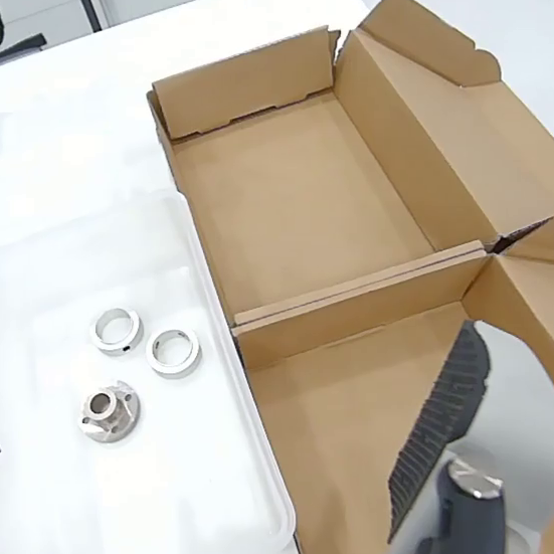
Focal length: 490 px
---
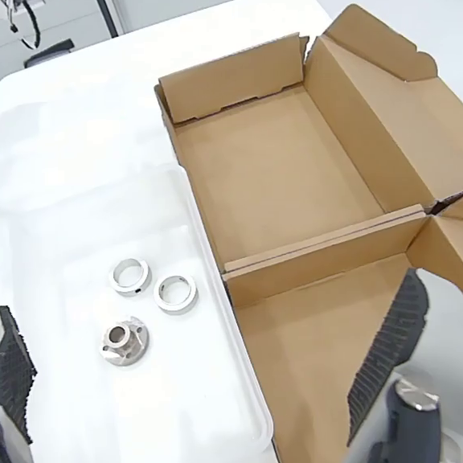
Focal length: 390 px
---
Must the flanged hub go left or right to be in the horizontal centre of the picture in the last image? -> right
